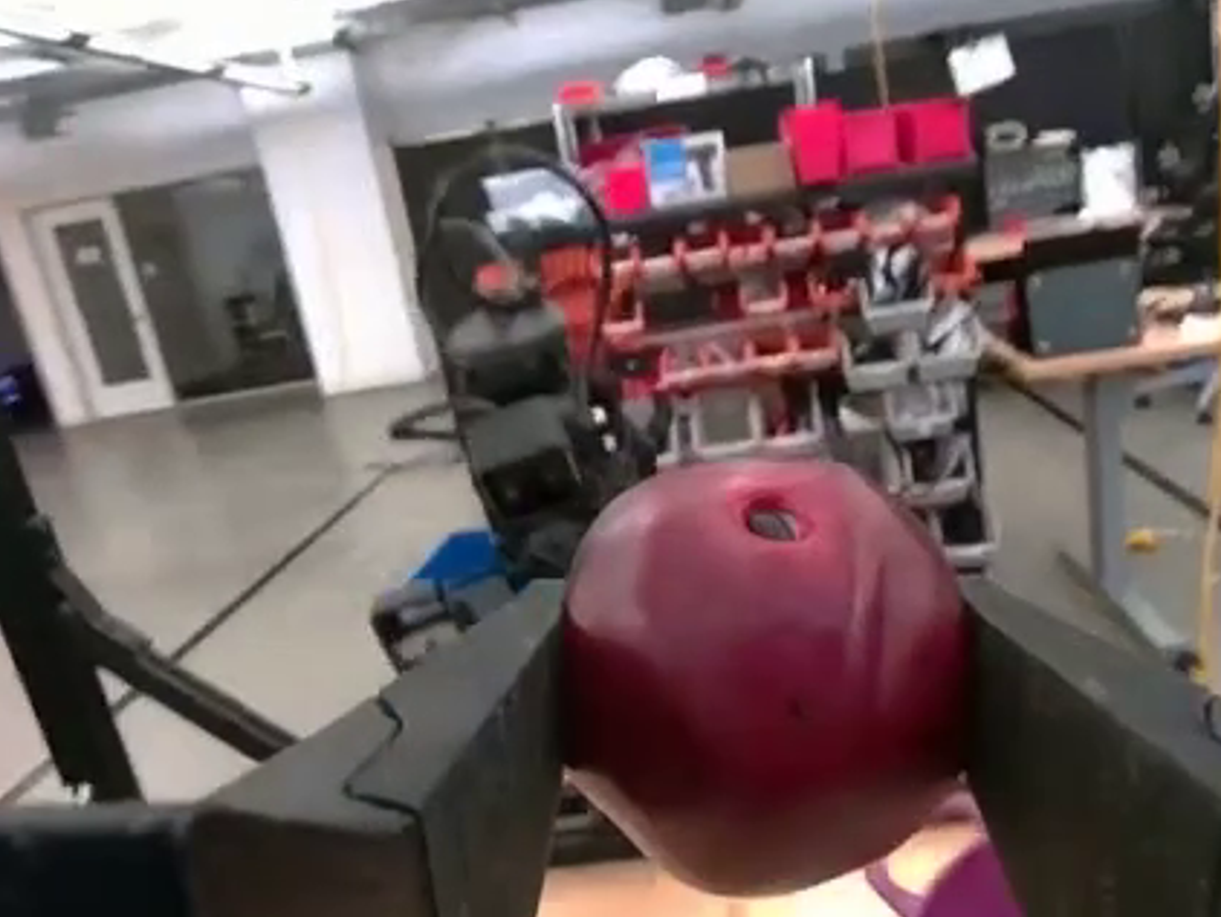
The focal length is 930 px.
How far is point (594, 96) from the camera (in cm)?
422.7
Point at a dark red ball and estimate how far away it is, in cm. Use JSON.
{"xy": [762, 684], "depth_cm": 9.2}
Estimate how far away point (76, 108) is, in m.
5.243
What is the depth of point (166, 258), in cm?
553.7
